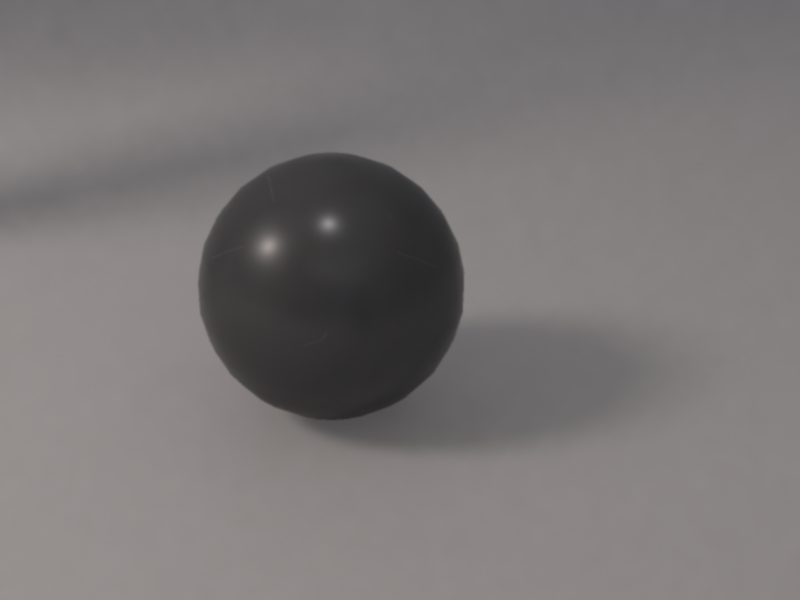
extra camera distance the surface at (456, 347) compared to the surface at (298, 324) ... 7.5 cm
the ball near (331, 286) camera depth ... 22.3 cm
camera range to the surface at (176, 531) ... 21.9 cm
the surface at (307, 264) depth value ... 22.4 cm
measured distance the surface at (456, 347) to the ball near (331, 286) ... 8.5 cm
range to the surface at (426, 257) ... 23.4 cm
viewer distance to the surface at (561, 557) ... 21.4 cm
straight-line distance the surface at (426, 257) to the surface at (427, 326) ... 1.6 cm
